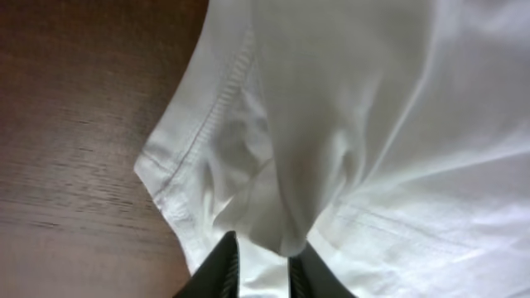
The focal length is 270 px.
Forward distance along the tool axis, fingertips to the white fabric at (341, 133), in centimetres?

3.8 centimetres

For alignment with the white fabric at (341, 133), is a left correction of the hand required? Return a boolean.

false

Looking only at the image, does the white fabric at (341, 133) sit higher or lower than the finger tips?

higher

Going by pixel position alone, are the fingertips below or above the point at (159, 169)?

below

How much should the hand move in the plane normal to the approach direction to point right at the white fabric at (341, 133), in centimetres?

3.4 centimetres right / 2.7 centimetres up

